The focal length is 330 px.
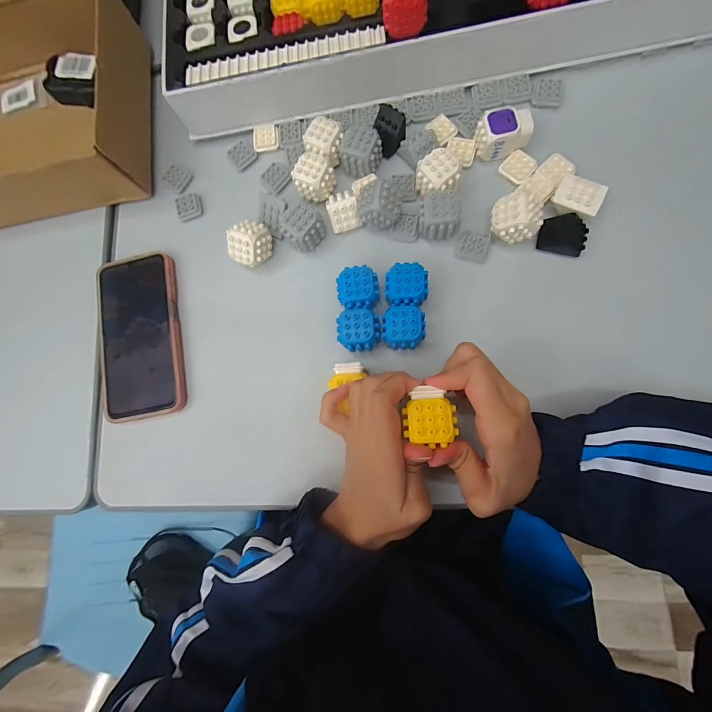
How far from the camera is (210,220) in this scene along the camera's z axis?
0.36 metres

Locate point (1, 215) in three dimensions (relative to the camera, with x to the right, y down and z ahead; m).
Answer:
(-0.406, -0.161, 0.382)

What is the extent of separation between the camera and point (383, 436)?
8.53 inches

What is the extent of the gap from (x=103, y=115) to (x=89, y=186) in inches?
3.14

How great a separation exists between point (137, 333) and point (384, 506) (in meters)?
0.29

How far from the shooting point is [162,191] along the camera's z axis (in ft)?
1.21

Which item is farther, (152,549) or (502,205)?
(152,549)

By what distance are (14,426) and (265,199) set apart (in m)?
1.22

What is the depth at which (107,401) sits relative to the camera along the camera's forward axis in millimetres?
332

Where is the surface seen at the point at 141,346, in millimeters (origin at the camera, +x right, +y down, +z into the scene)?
(-215, -10, 333)

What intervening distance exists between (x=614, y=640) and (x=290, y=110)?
3.764ft

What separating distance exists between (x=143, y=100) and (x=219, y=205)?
0.485 feet

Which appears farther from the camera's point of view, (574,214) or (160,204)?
(160,204)

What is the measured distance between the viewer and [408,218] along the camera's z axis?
318 mm

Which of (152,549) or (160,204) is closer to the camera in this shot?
(160,204)

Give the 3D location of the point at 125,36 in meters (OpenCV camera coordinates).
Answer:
(-0.240, -0.333, 0.347)

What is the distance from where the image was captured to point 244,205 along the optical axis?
14.19 inches

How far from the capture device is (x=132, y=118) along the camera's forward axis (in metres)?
0.35

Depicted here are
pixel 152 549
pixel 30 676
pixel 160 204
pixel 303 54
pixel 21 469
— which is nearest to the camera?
pixel 303 54

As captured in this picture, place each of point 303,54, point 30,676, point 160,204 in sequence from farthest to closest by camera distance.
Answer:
point 30,676
point 160,204
point 303,54

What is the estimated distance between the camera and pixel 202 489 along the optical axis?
0.32 metres

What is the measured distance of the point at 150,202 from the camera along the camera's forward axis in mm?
369

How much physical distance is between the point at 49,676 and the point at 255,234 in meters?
1.36
